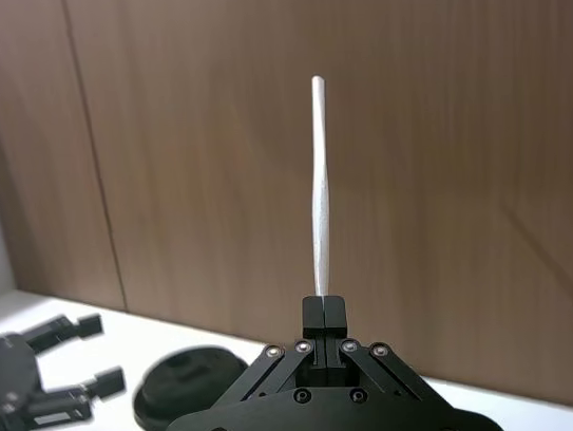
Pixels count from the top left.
(1) What distance separates the surface at 358,427 from the camera? Reply in plain English.
Solution: 0.104 m, roughly.
(2) How far is the surface at 384,5 from the surface at 68,22? Reply in plain English.
Solution: Roughly 0.446 m.
(3) Between the surface at 546,228 and the surface at 68,22, how much farther out is the latter? Reply in plain English.
Solution: 0.225 m farther.
(4) From where the camera is, is the surface at 134,331 the more distant one compared to the surface at 183,64? True or false?
Solution: True.
(5) Estimate the true distance between the surface at 183,64 and the surface at 358,427. Reply in plain English.
Solution: The distance is about 0.474 m.
(6) What's the depth of the surface at 185,4 in this frame? Reply in plain English.
Solution: That's 0.467 m.
(7) How far is it from the surface at 185,4 over to the surface at 546,228? Reply in plain English.
Solution: roughly 0.435 m
